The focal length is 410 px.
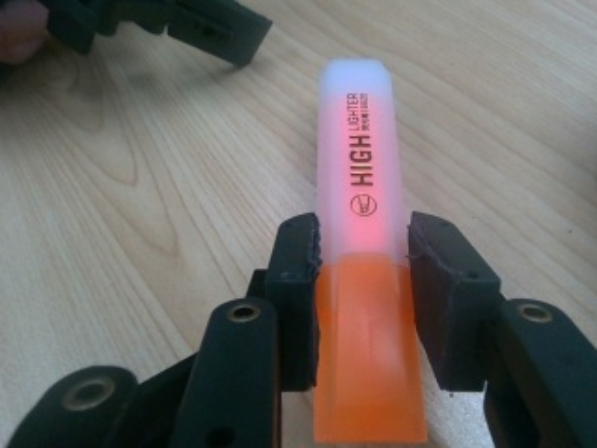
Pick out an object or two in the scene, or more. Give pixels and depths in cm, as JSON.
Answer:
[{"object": "highlighter", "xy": [360, 232], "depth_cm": 8.9}]

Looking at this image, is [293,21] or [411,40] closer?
[411,40]

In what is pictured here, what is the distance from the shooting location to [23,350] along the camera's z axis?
0.439 ft

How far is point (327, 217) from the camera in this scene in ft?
0.305

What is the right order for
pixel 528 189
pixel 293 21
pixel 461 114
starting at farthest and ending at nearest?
1. pixel 293 21
2. pixel 461 114
3. pixel 528 189

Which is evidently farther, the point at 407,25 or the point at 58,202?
the point at 407,25

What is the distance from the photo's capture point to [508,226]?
12.9 centimetres

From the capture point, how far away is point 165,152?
0.563 ft

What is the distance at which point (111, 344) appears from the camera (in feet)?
0.426

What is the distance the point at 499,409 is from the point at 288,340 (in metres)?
0.038

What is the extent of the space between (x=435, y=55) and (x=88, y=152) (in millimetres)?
158

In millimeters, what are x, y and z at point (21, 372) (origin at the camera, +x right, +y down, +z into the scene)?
(-84, 45, 130)

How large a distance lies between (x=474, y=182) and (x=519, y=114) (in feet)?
0.129

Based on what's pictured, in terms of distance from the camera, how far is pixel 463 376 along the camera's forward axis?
74 millimetres

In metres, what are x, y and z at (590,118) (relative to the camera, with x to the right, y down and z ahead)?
(0.113, -0.041, 0.147)

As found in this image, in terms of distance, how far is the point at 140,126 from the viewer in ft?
0.598

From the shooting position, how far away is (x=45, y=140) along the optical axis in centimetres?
18.6

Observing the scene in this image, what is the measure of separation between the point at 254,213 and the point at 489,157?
0.089 meters
